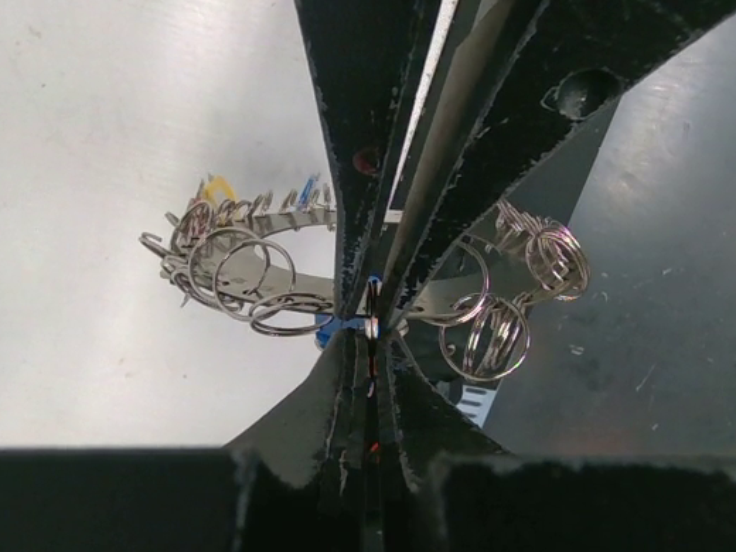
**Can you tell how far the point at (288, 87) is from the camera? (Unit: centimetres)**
The camera is 37.2 centimetres from the point at (288, 87).

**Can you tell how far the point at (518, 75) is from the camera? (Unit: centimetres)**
The camera is 7.9 centimetres from the point at (518, 75).

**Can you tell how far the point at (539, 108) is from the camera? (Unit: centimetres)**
The camera is 8.4 centimetres from the point at (539, 108).

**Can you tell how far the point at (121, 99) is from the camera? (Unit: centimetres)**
The camera is 36.2 centimetres from the point at (121, 99).

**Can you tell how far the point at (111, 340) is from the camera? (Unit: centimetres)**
The camera is 41.5 centimetres from the point at (111, 340).

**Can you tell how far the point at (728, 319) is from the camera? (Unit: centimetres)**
The camera is 48.1 centimetres from the point at (728, 319).

